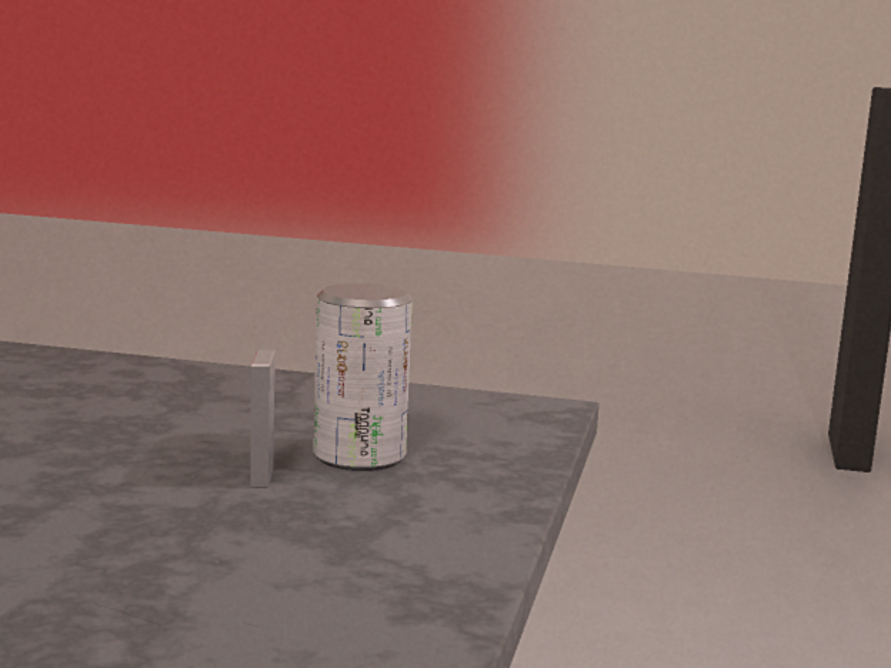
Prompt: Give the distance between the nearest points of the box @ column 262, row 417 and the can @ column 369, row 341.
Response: 3.3 cm

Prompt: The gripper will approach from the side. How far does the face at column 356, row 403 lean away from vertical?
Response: 0°

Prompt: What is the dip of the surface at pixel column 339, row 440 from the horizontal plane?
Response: 90°

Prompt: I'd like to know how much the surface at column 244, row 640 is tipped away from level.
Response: 0°

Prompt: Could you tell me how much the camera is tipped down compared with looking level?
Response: 13°

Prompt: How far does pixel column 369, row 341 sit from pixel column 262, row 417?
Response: 8.9 cm

